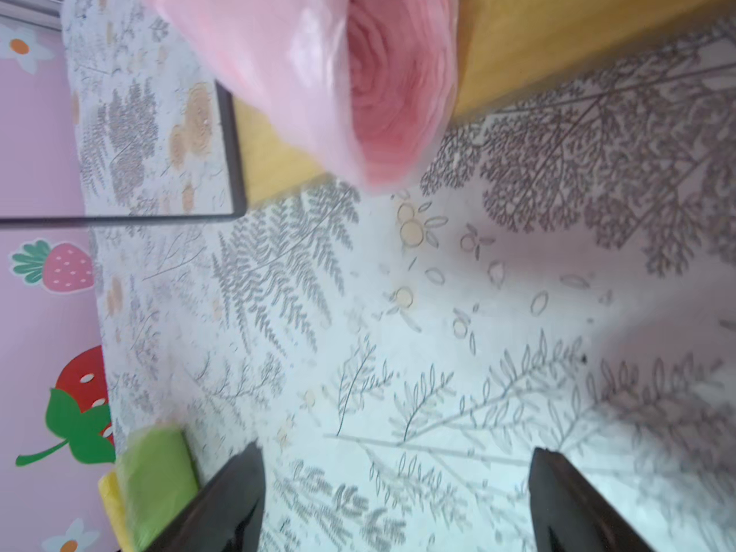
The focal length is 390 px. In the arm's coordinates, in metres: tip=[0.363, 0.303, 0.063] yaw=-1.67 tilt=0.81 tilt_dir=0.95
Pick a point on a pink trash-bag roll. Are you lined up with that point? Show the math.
Pink trash-bag roll: pixel (313, 12)
Where the gripper would land if lowered vertically: (491, 408)
Gap right in the image ≈ -0.008 m
Gap up in the image ≈ 0.098 m
Image right, in the arm's axes = (cos(yaw), sin(yaw)) = (cos(-1.67), sin(-1.67)) = (-0.099, -0.995)
Image up, in the arm's axes = (-sin(yaw), cos(yaw)) = (0.995, -0.099)
Move = gap right × image right + gap up × image up = -0.008 × (-0.099, -0.995) + 0.098 × (0.995, -0.099) = (0.098, -0.002) m
New position = tip + move = (0.363, 0.303) + (0.098, -0.002) = (0.461, 0.301) m
Length of the move = √(0.098² + (-0.002)²) = 0.098 m
Lined up (within 0.02 m)? 0.098 ≥ 0.02, so no
